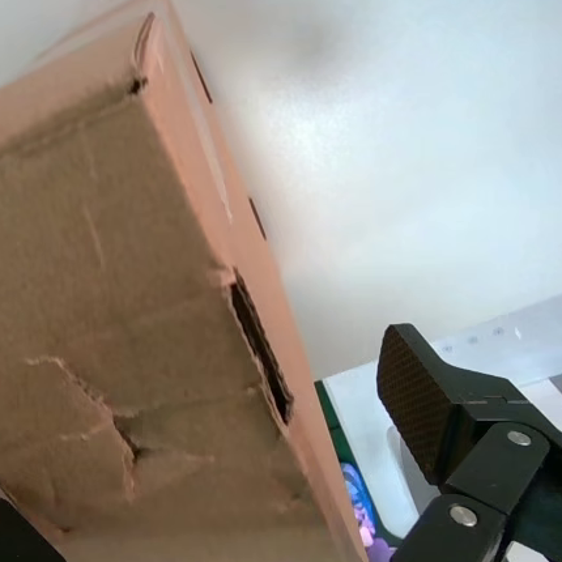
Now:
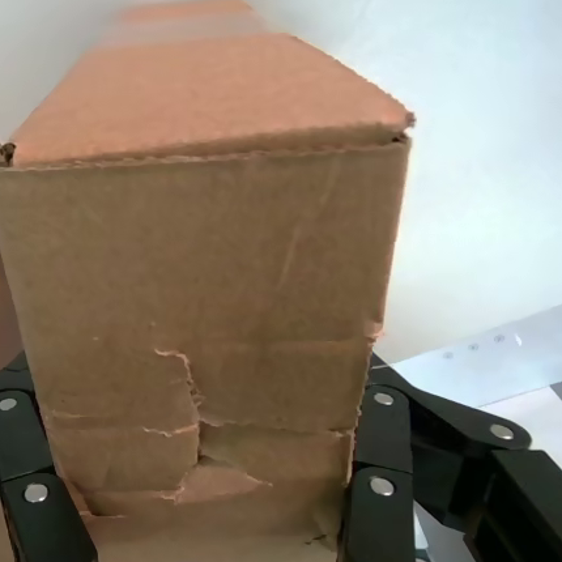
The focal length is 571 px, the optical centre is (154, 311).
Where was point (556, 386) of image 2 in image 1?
[555, 378]
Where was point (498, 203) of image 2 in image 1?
[496, 193]
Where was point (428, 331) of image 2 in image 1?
[425, 322]
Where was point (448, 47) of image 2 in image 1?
[446, 36]
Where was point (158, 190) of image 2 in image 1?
moved
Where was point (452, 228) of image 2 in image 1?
[450, 218]
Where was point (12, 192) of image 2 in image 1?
moved
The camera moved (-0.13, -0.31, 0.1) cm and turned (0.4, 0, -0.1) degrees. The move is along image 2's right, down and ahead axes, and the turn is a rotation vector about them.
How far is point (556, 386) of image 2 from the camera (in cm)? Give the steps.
Match in image 1: (555, 378)
Lens distortion: small
With the camera's turn undone = (555, 378) rotated by (-0.4, 0, 0.1) degrees = (555, 383)
Shift in y = 383 - 386 = -3 px, too small to triangulate
Estimated depth ≈ 83.1 cm
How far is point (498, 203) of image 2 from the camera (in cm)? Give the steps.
Match in image 1: (496, 193)
Lens distortion: small
With the camera's turn undone = (496, 193) rotated by (-0.4, 0, 0.1) degrees = (496, 198)
Shift in y = 198 - 203 = -5 px, too small to triangulate
Estimated depth ≈ 31.5 cm
